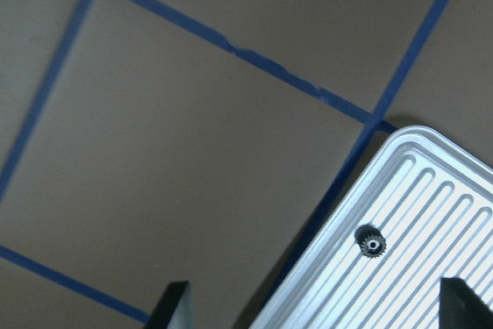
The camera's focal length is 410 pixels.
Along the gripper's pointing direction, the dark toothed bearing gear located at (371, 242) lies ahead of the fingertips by 0.180 m.
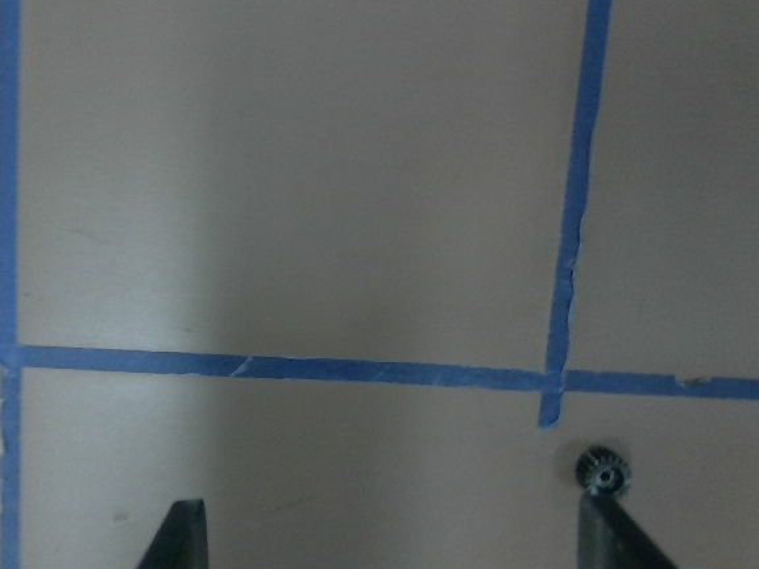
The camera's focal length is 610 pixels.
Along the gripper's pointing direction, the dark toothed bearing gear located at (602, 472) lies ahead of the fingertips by 0.114 m.
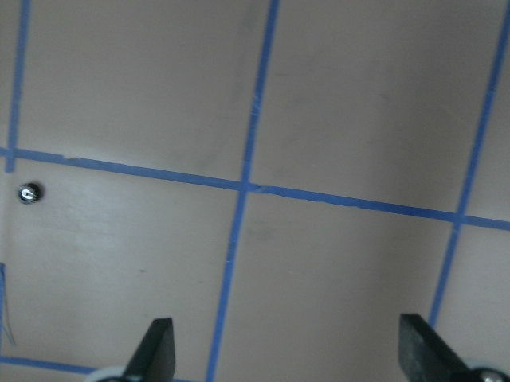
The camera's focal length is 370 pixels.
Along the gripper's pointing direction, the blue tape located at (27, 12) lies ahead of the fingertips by 0.231 m.
